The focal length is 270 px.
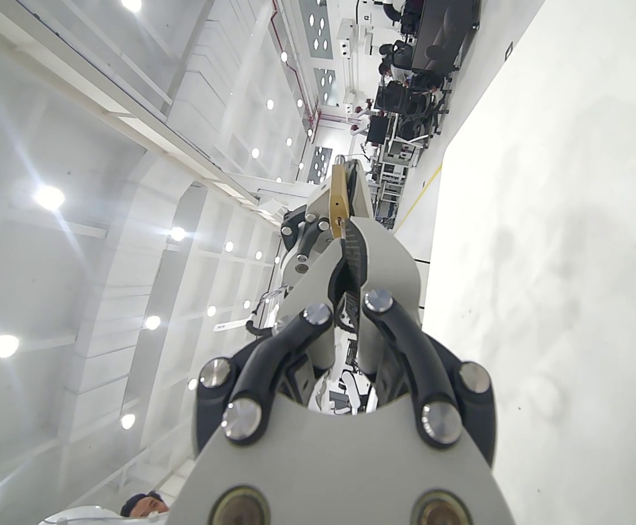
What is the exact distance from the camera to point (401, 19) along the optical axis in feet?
9.11

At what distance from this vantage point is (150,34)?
293.1cm

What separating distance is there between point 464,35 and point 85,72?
3.76m

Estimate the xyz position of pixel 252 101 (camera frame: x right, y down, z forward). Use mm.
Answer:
(-1196, -3032, 4821)

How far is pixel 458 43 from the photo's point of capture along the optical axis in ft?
8.74

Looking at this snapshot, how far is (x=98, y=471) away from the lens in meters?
3.49

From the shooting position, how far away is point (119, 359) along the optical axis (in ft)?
11.57

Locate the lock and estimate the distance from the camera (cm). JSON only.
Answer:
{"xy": [339, 194], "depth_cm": 16.3}

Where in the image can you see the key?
(339, 228)

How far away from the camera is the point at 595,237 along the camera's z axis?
0.16m

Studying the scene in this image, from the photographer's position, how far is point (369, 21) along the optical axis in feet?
10.21

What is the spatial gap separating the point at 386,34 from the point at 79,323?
17.280 feet

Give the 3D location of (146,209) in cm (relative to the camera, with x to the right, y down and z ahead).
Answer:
(-214.4, -67.2, 341.2)

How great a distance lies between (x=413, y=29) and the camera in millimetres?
2868

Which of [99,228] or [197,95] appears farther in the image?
[197,95]

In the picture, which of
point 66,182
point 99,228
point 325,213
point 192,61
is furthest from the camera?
point 192,61

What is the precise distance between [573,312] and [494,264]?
0.13 m

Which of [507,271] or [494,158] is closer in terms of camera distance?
[507,271]

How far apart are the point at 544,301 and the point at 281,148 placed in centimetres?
657.1
